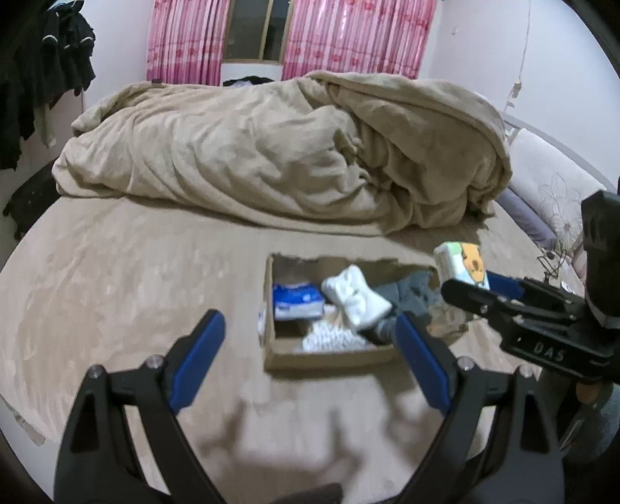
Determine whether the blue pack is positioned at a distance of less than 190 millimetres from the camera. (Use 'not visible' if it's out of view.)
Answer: No
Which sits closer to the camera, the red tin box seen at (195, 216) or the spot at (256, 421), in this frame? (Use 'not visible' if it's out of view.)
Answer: not visible
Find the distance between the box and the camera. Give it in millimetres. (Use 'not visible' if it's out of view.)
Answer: 217 millimetres
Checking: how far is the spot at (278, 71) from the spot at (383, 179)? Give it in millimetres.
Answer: 2502 millimetres
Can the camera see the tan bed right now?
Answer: Yes
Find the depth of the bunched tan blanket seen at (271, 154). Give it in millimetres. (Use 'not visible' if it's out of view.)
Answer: 382 millimetres
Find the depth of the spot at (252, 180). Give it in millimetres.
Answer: 393 millimetres
